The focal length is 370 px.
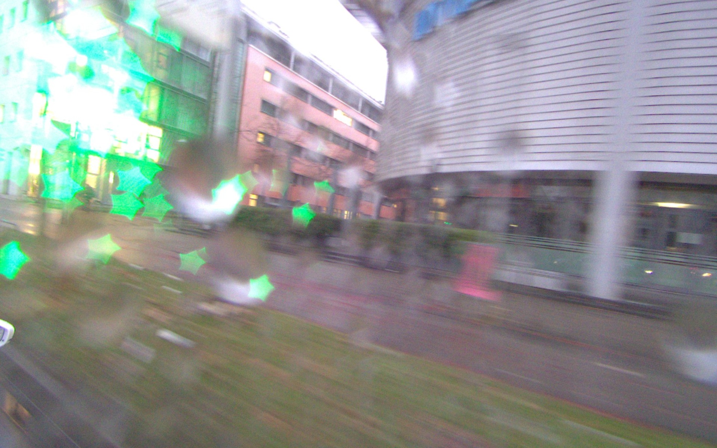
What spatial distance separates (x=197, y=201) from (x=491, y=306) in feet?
117

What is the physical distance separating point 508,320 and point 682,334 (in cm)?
337

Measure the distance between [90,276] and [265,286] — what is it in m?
2.80

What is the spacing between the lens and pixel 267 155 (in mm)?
43350

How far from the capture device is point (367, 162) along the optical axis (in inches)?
2454

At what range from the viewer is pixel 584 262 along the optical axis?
12500mm

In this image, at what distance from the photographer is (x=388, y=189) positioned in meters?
23.6

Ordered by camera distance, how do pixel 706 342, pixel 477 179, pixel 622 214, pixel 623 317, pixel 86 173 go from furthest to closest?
pixel 477 179 → pixel 622 214 → pixel 623 317 → pixel 706 342 → pixel 86 173

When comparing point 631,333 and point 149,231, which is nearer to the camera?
point 631,333

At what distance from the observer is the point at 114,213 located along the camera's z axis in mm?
25824

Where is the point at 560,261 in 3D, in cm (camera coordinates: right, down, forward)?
(704, 94, 1294)

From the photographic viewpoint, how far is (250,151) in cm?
4120

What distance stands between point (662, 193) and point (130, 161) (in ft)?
115

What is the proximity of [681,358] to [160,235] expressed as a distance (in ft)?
52.8

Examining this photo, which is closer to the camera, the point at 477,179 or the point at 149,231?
the point at 477,179

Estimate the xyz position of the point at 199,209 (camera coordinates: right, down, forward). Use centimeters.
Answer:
(-1607, -234, 3678)

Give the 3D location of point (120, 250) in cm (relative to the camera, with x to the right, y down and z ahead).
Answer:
(-642, 42, 986)

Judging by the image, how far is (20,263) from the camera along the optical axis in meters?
5.86

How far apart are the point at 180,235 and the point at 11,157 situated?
21299 millimetres

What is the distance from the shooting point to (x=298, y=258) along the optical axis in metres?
12.1

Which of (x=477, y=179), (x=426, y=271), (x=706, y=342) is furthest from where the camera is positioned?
(x=477, y=179)

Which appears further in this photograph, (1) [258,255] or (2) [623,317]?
(1) [258,255]

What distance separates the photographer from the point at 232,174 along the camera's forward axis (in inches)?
1556
